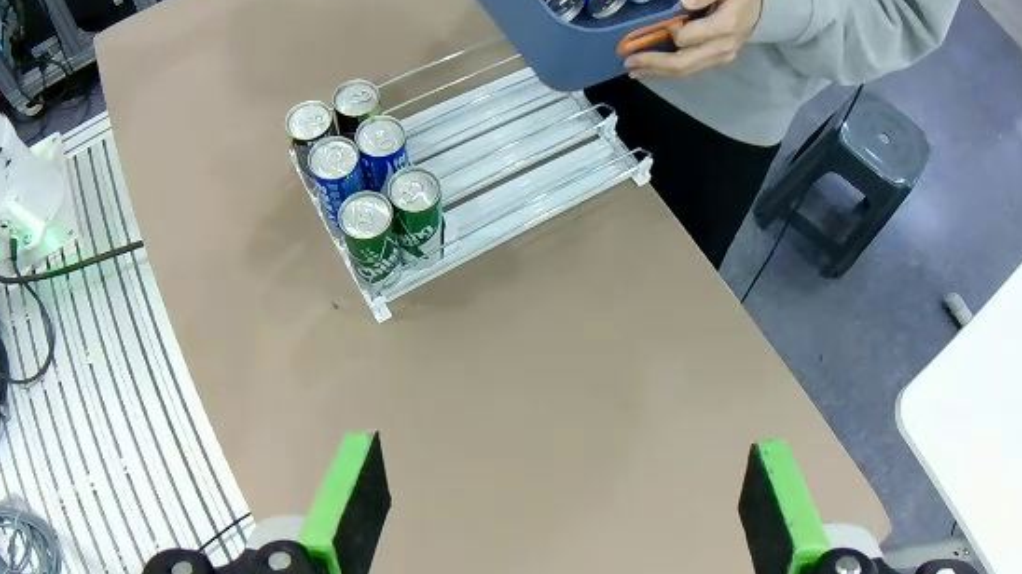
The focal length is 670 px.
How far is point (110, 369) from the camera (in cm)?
77.7
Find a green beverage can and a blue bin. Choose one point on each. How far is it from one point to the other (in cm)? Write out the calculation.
Green beverage can: at (364, 217), depth ≈ 61.7 cm
Blue bin: at (577, 54), depth ≈ 58.4 cm
Difference in the image plane ≈ 24.6 cm
Depth difference = 61.7 - 58.4 = 3.3 cm
Distance = √(difference in the image plane² + depth difference²) = √(24.6² + 3.3²) = 24.8 cm
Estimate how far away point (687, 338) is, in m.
0.76
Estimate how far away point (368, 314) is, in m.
0.72
